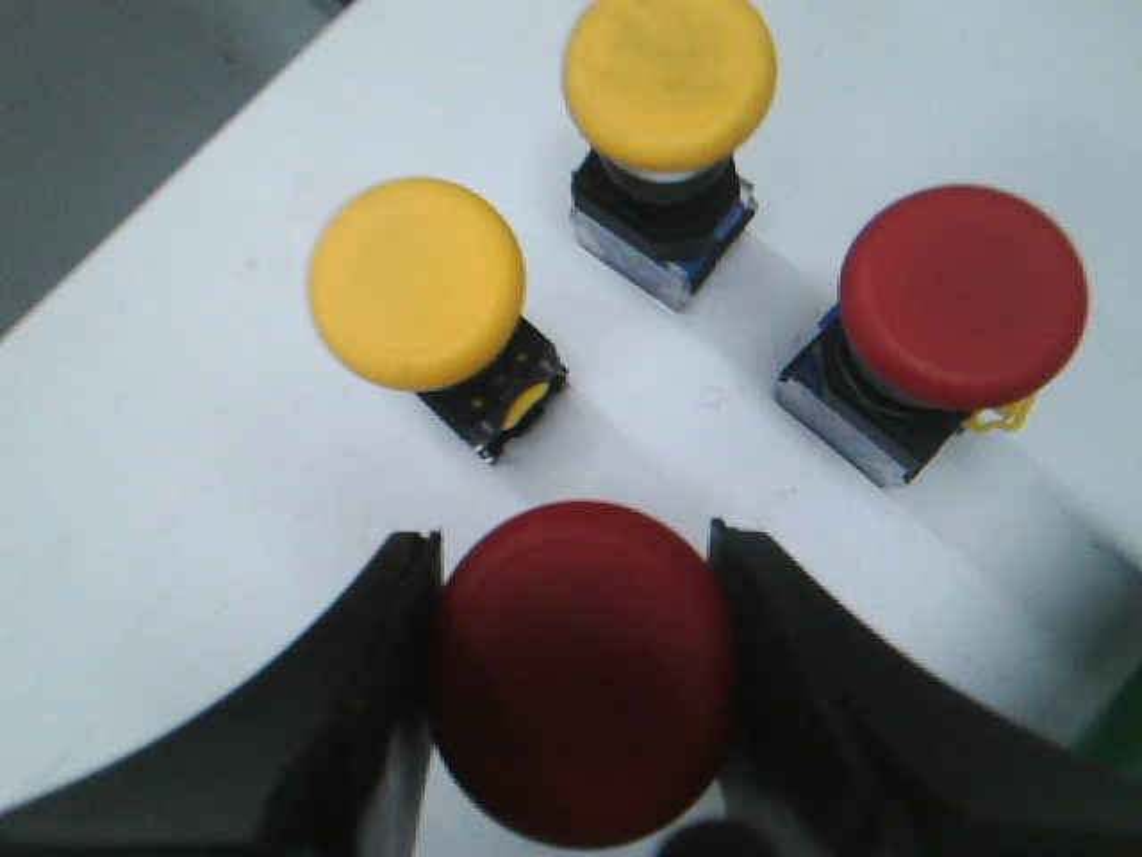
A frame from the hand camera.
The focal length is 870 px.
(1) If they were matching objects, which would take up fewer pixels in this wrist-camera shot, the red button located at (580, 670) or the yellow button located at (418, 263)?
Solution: the yellow button
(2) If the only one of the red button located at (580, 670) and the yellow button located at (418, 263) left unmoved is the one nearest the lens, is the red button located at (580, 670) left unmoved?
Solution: yes
